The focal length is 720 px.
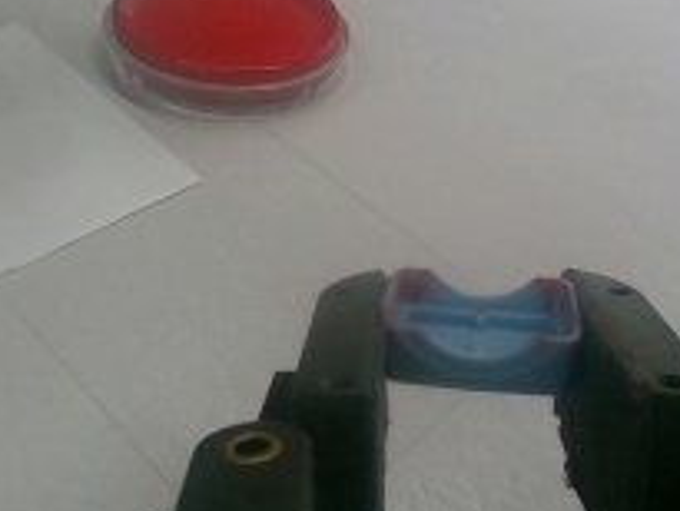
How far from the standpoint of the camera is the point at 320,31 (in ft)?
0.82

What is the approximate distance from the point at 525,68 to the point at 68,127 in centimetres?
16.4

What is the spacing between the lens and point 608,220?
0.21 m

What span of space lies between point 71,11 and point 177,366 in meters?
0.17

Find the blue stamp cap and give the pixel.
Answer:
[476, 333]

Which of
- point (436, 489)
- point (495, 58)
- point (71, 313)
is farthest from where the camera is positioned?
point (495, 58)

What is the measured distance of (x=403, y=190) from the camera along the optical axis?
216 mm

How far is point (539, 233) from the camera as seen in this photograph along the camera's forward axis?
208 mm

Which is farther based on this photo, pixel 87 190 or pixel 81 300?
pixel 87 190

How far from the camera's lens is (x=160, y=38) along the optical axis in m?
0.24

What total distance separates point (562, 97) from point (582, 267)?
3.48 inches

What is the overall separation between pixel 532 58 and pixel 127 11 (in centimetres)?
14.9

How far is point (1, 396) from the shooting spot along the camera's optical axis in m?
0.16

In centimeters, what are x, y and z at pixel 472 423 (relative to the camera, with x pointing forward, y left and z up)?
(16.0, -3.0, -3.8)

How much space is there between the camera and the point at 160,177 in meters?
0.21

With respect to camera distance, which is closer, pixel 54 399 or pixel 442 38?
pixel 54 399

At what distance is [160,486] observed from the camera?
5.69 inches

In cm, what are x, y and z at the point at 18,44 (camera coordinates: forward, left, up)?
(25.2, 10.5, 6.9)
